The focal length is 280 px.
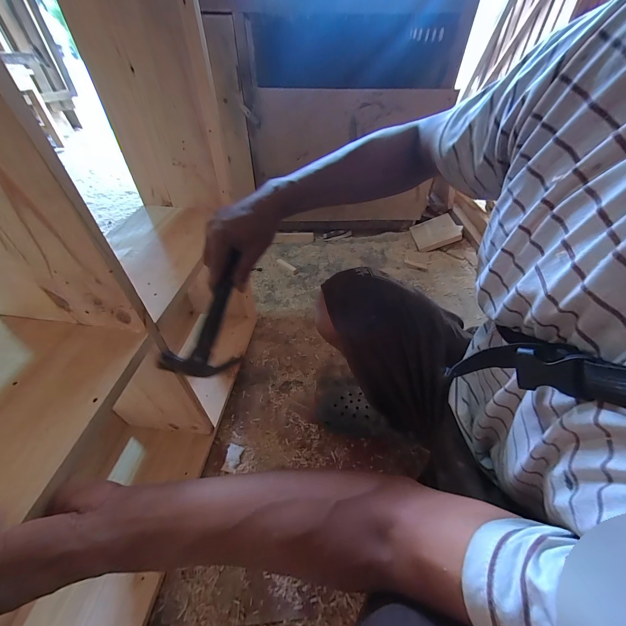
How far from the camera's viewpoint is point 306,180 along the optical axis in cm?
38.0

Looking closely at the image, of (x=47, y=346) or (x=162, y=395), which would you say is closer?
(x=47, y=346)

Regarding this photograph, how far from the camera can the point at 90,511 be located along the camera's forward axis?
22.7 centimetres

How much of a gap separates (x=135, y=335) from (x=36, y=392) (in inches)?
4.39

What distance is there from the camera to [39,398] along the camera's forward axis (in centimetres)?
30.8

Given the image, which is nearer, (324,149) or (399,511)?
(399,511)

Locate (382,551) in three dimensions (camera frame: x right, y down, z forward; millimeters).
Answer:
(58, 199, 230)

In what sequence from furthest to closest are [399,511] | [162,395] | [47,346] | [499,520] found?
[162,395] → [47,346] → [399,511] → [499,520]

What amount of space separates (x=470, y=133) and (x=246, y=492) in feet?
1.36

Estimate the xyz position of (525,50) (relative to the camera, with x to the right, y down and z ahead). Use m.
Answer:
(1.299, -1.606, 1.687)

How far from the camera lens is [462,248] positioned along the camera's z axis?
3.701 feet

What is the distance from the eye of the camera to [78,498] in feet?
0.78

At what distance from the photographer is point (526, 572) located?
0.16 metres

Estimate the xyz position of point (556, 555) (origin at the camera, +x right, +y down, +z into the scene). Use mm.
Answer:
(148, 147, 168)

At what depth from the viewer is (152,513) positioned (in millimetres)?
235

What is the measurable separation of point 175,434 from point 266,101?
97.7 centimetres

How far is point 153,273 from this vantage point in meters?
0.46

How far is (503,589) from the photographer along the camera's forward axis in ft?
0.54

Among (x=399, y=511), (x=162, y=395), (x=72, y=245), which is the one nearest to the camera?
(x=399, y=511)

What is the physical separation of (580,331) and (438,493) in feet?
0.62

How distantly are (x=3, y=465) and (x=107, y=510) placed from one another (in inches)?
4.81

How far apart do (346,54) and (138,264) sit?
3.722ft

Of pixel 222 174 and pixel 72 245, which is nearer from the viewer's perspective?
pixel 72 245
